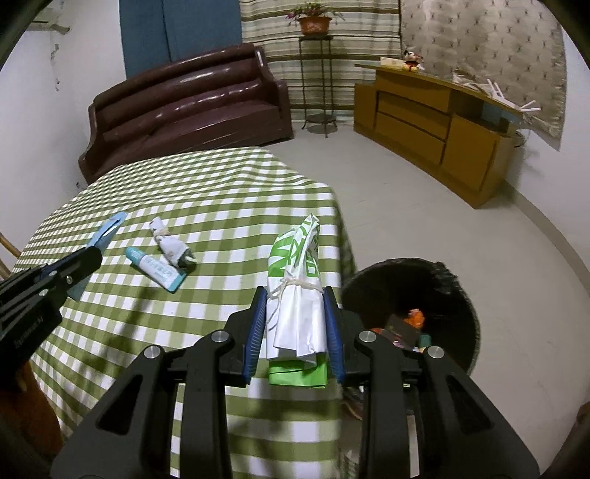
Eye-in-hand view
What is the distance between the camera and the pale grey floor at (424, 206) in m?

1.115 metres

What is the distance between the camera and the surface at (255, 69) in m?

1.729 metres

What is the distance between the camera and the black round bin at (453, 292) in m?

0.266 metres

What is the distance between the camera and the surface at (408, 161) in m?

1.462 metres

